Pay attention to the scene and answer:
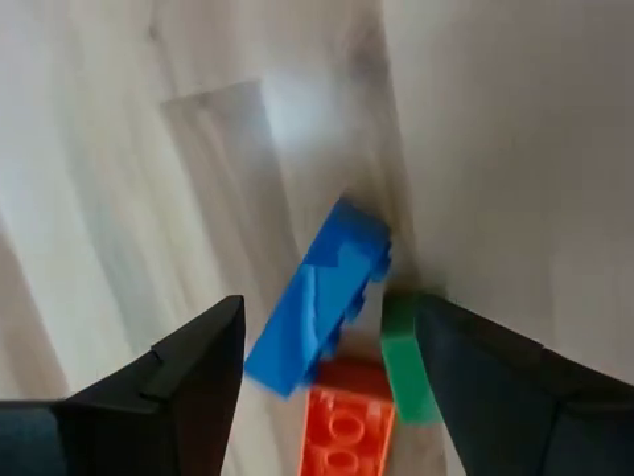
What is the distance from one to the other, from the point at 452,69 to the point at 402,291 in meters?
0.08

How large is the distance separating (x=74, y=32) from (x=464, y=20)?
13.7 cm

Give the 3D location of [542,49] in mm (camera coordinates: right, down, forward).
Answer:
(68, -57, 133)

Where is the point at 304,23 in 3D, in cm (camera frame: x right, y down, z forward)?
(-0.4, -7.1, 14.1)

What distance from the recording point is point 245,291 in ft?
0.57

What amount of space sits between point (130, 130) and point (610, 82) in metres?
0.16

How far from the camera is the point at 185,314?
181 mm

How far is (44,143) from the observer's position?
16.9cm

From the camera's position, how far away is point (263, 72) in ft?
0.48

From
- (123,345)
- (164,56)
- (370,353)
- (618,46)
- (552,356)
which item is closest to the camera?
(552,356)

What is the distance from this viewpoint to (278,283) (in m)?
0.17

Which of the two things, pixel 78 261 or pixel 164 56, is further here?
pixel 78 261

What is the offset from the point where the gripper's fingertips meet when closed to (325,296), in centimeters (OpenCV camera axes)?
(-0.1, -0.2, 2.4)

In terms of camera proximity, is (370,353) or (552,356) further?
(370,353)

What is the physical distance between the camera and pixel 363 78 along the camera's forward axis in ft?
0.47

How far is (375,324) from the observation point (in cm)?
16.8

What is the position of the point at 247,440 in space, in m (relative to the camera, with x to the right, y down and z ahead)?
(-0.033, 0.095, 0.196)

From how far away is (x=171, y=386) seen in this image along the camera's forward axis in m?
0.06

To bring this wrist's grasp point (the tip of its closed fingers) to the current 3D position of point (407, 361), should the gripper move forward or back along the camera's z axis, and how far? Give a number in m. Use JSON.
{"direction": "forward", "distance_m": 0.027}

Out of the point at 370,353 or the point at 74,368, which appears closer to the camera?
the point at 370,353

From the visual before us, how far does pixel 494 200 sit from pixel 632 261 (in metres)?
0.05

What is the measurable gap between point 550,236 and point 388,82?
2.94 inches

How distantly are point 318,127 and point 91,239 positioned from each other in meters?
0.11

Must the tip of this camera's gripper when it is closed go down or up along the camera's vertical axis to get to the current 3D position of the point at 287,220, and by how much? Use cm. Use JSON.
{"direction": "up", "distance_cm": 2.7}

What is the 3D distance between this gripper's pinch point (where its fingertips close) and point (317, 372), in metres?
0.05

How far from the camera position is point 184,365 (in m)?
0.07

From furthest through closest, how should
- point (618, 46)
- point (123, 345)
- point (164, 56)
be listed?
1. point (123, 345)
2. point (164, 56)
3. point (618, 46)
